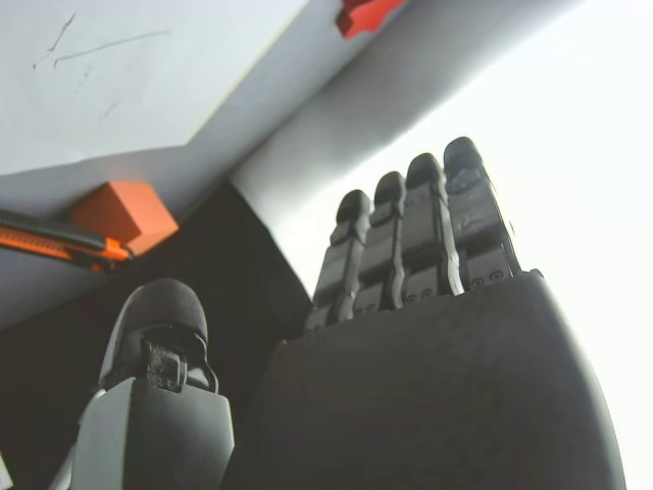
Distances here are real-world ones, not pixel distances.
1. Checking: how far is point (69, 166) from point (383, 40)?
Between point (69, 166) and point (383, 40), the distance is 32.1 centimeters.
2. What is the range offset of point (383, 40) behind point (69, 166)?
The depth gap between point (69, 166) and the farther point (383, 40) is 11.2 centimeters.
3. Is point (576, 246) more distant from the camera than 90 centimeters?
No
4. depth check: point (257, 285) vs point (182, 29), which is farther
When point (257, 285) and point (182, 29) are compared by camera distance, the farther is point (257, 285).
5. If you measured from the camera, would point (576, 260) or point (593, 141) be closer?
In the comparison between point (576, 260) and point (593, 141), the closer to the camera is point (593, 141).
